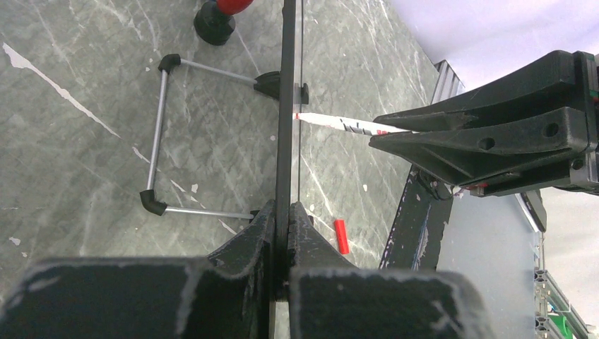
The gripper's remaining advance to be level with the white marker near (344, 123) is 3.5 inches.
With respect to the gripper tips, the lateral displacement of the white marker near (344, 123) is 1.5 inches to the right.
